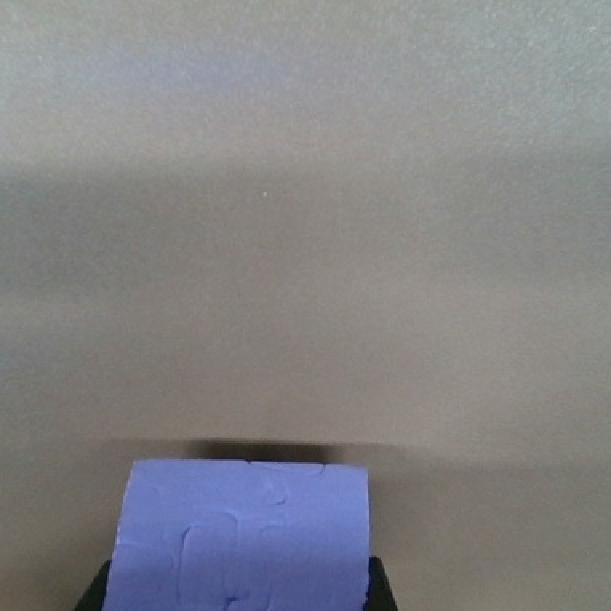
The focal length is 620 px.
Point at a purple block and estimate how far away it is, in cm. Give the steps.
Position in the image: (239, 575)
Endpoints: (112, 562), (367, 573)
Apparent size = √((367 - 112)² + (573 - 562)²) = 255 px
Physical size ≈ 5.6 cm
Distance from the camera = focal length · physical size / apparent size = 620 · 5.6 / 255 = 13.6 cm
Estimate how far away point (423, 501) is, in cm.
18.6
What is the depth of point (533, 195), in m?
0.153
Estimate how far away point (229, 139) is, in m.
0.152
